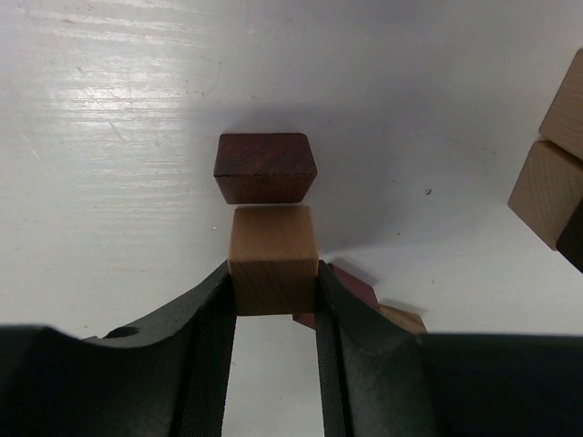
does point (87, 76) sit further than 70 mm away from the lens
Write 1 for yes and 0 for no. 1
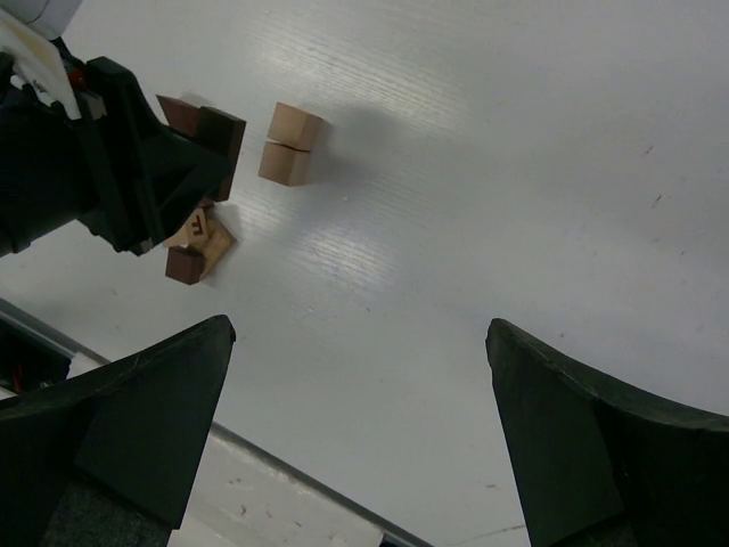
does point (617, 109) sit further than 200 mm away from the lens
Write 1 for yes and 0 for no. 1
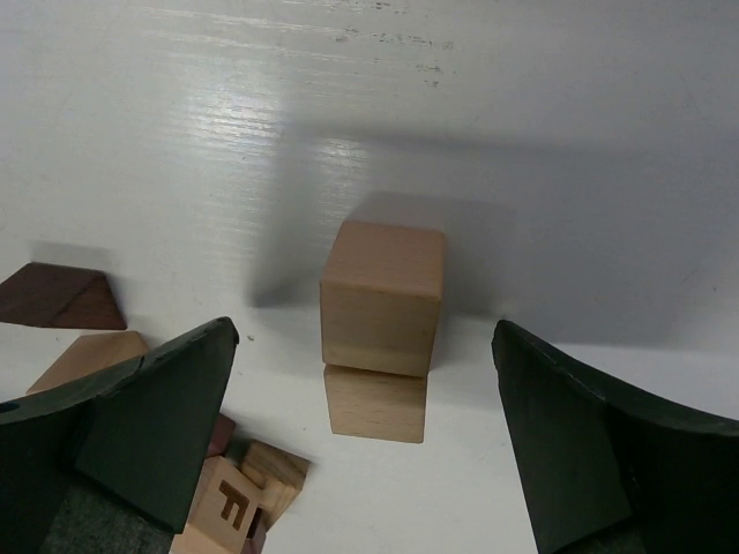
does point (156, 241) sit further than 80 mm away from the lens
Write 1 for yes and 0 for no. 1
